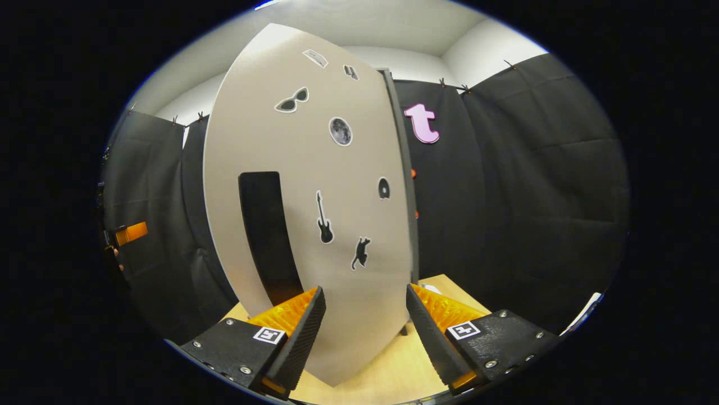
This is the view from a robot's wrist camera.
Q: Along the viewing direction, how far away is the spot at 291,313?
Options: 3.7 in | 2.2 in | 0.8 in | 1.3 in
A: 3.7 in
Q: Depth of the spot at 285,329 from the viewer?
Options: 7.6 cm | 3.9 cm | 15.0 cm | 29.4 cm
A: 7.6 cm
